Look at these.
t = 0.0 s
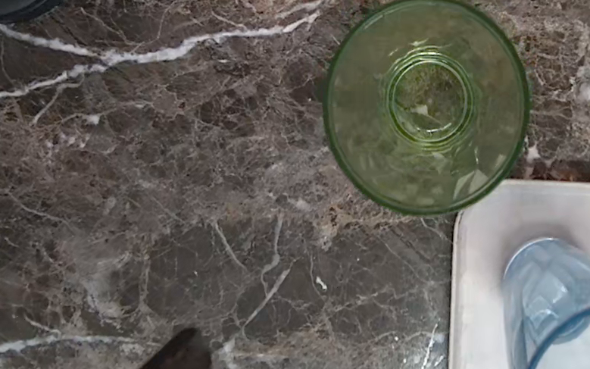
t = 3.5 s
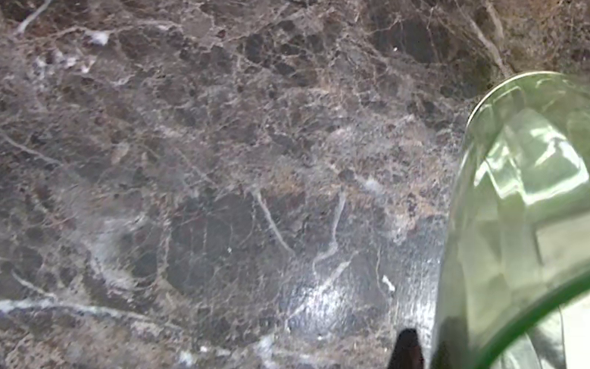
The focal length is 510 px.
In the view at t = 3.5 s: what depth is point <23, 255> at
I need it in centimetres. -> 32.5 cm
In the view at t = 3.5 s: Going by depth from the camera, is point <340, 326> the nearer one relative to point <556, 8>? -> No
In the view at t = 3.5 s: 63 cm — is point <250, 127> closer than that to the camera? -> Yes
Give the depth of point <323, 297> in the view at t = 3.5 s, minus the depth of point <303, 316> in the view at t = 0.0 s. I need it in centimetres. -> -8.4 cm
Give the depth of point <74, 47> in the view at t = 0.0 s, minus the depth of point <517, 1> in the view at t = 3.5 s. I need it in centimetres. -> 17.3 cm
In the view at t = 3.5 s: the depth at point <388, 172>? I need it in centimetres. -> 25.8 cm
